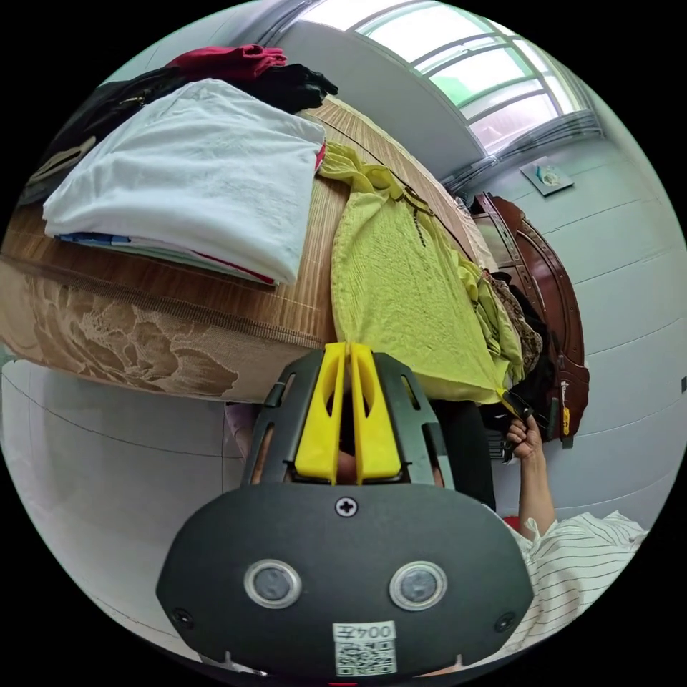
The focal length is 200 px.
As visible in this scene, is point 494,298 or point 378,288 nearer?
point 378,288

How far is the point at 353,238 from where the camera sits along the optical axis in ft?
1.21

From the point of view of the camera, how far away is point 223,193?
0.528 ft

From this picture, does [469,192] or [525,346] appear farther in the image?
[469,192]

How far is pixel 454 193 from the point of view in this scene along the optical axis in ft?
7.11

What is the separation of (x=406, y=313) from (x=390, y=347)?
0.11 meters

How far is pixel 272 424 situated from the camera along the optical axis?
0.07 metres

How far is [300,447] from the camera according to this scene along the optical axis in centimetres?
6.7

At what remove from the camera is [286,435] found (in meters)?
0.07

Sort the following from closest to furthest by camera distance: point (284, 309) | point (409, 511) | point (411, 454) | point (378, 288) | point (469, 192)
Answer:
1. point (409, 511)
2. point (411, 454)
3. point (284, 309)
4. point (378, 288)
5. point (469, 192)

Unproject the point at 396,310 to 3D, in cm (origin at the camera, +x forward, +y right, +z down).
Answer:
(40.5, 10.2, -8.1)

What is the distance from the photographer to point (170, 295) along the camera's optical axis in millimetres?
167

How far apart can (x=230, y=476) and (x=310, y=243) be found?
2.932 feet

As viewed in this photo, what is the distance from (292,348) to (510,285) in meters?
1.51

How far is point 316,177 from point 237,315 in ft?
1.32

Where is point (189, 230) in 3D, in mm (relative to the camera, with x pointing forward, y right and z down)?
(130, -144, -108)

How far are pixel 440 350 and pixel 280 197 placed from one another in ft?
1.51

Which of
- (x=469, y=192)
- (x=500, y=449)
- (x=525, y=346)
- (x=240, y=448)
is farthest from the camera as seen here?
(x=469, y=192)

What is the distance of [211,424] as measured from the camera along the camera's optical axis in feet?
2.21

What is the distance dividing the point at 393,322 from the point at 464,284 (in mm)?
640

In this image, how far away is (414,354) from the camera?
0.40 metres

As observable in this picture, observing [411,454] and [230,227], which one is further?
[230,227]

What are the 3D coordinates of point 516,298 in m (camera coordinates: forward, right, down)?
(1.022, 1.115, -0.336)
